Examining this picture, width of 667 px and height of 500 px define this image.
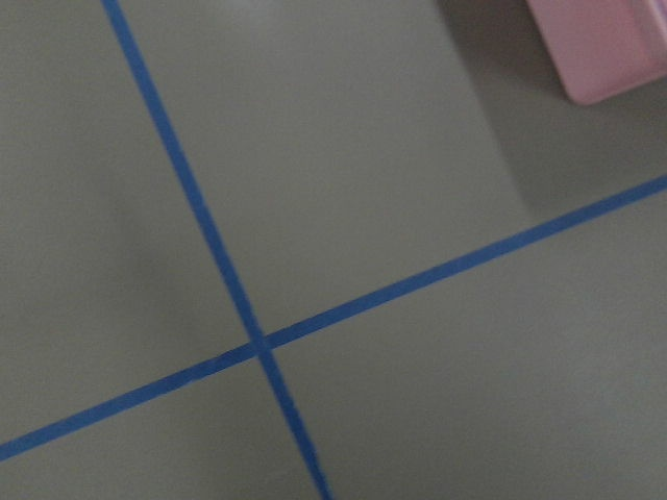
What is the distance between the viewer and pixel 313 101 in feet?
1.047

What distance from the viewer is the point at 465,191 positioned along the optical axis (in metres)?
0.324

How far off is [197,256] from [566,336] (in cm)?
25.1

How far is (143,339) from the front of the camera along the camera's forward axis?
0.312 metres

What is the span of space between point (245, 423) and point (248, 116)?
20.0 cm

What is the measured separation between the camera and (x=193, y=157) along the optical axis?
31.5cm

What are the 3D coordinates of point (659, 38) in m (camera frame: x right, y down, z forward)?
(0.160, -0.106, 0.236)

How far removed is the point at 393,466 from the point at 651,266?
222 mm

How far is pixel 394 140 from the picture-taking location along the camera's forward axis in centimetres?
32.2

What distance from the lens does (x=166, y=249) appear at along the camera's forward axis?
1.028ft

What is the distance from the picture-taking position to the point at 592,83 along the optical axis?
29.8 cm

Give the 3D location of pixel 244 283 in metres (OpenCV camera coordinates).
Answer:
(-0.058, 0.020, 0.316)

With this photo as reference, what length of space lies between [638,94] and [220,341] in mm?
328

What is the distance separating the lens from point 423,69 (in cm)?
32.3

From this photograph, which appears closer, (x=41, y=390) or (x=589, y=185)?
(x=41, y=390)

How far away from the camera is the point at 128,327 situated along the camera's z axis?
1.022ft

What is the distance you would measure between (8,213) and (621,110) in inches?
16.19

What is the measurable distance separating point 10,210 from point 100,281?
72mm

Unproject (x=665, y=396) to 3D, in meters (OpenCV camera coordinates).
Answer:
(0.227, 0.098, 0.330)
